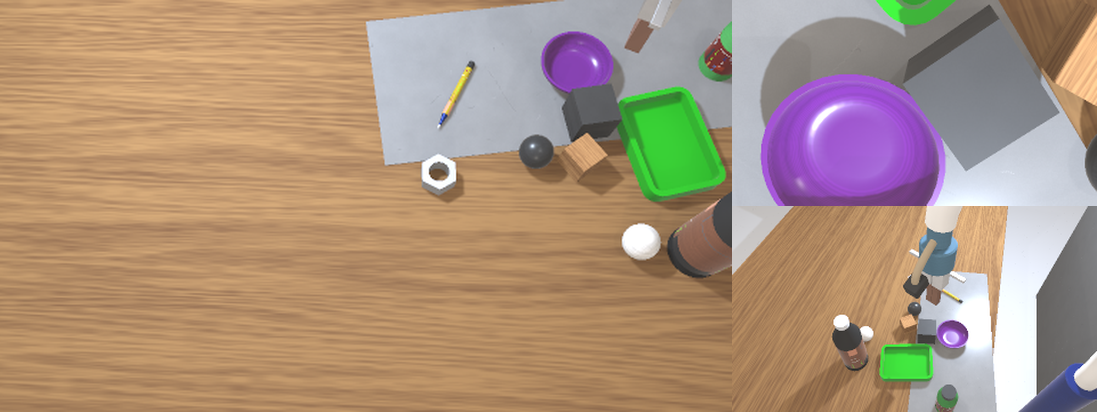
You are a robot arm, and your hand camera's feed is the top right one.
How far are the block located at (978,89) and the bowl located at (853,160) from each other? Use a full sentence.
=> The straight-line distance between the block located at (978,89) and the bowl located at (853,160) is 8.8 cm.
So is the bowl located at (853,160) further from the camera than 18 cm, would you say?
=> yep
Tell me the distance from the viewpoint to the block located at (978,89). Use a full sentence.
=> The block located at (978,89) appears at a camera distance of 23.2 cm.
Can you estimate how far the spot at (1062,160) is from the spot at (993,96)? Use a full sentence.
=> A straight line from the spot at (993,96) to the spot at (1062,160) would be 7.8 cm long.
